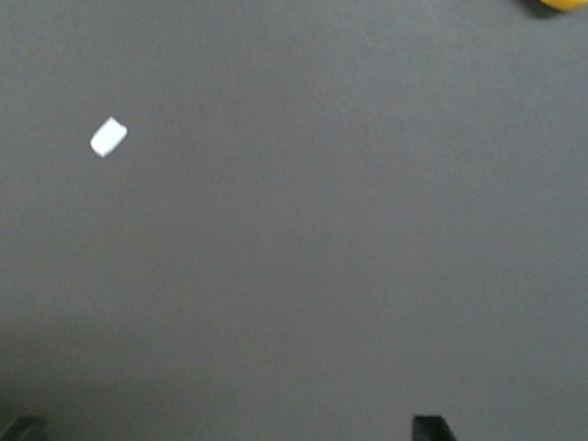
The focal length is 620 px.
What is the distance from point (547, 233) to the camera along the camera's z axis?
1.727 feet

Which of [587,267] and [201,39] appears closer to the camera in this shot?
[201,39]

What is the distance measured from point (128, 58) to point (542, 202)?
0.36 metres

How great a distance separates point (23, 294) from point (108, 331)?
0.248ft

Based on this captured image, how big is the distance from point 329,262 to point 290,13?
0.668 feet

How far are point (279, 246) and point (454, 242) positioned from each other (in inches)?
5.73

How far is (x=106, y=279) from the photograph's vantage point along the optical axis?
50.2cm

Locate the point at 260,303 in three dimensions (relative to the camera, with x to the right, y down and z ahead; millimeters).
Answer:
(-29, 69, 515)

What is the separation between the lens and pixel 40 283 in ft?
1.63

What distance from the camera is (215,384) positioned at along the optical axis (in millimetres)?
520

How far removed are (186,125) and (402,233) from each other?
0.20 metres

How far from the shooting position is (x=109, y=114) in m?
0.49

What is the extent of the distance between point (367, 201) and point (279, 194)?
0.07 m

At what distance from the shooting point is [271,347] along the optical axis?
20.49 inches

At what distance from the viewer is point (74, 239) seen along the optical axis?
49.5 centimetres

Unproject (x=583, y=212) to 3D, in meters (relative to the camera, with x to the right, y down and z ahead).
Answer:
(0.242, -0.007, 0.527)

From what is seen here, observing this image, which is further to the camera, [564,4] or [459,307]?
[459,307]

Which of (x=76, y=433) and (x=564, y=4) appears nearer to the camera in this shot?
(x=564, y=4)

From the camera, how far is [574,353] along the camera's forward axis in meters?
0.54

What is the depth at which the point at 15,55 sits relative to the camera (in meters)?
0.48

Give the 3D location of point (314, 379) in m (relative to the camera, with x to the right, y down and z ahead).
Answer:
(0.017, 0.134, 0.526)
